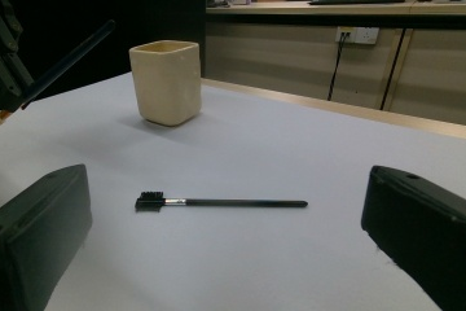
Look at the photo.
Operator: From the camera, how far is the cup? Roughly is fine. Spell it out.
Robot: Thirty-seven centimetres.
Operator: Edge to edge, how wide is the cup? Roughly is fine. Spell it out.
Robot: Ten centimetres.
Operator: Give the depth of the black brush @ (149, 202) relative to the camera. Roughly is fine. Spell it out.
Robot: Twenty-seven centimetres.
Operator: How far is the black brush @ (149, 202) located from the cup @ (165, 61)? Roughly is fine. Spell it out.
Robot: Nineteen centimetres.
